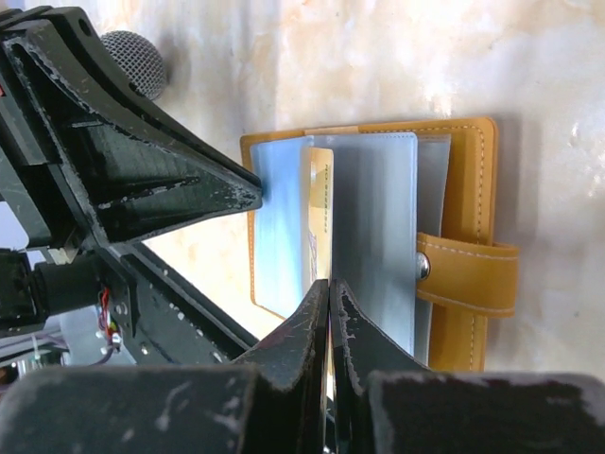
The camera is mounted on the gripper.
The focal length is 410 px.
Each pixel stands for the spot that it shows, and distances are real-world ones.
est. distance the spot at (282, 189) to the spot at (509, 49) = 123 mm.
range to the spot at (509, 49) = 126 mm.
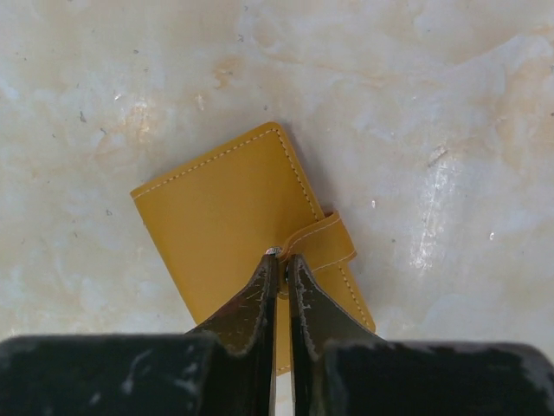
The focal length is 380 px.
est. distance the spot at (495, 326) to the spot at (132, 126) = 192 mm.
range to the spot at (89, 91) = 176 mm.
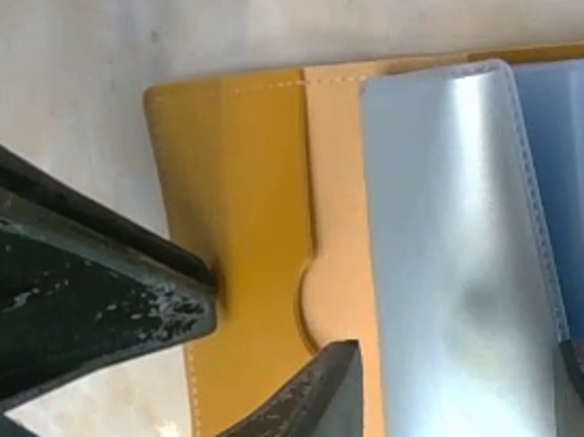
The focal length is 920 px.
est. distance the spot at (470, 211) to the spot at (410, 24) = 50 mm.
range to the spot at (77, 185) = 278 mm.
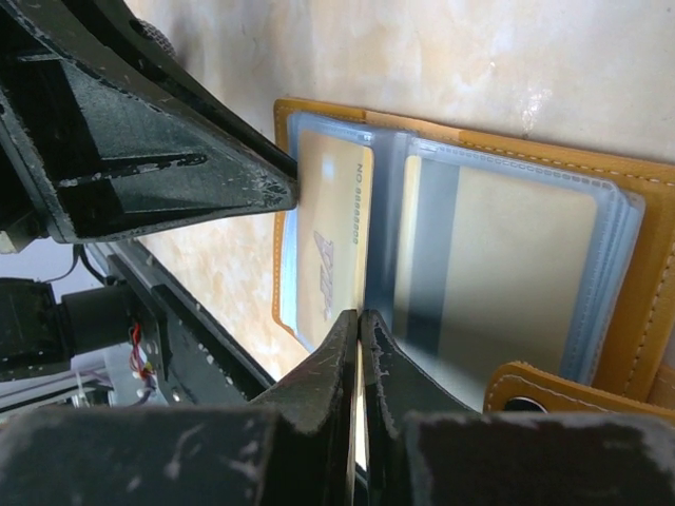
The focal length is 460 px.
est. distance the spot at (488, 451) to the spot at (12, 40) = 172 mm.
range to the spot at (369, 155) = 135 mm.
